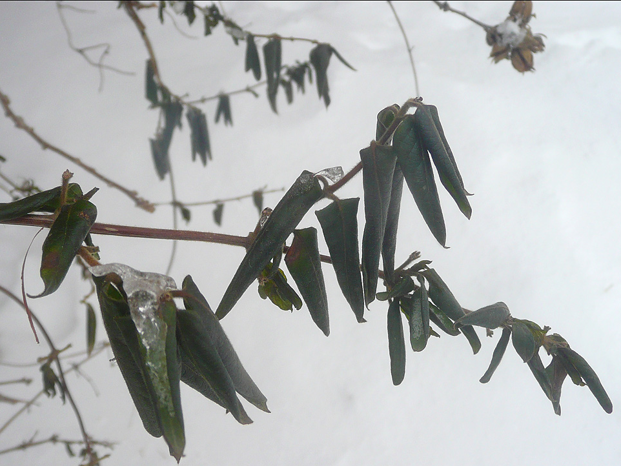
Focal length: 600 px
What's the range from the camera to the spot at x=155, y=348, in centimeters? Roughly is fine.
Around 14 cm.

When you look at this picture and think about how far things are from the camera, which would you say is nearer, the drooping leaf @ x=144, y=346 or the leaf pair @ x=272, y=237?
That's the drooping leaf.

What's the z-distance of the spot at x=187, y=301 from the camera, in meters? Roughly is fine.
It's roughly 0.16 m from the lens.

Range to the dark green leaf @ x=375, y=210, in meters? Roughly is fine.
About 0.16 m from the camera.

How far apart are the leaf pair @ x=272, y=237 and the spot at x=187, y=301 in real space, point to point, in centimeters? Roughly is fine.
The distance is about 3 cm.

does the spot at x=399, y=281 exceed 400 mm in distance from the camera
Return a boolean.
False

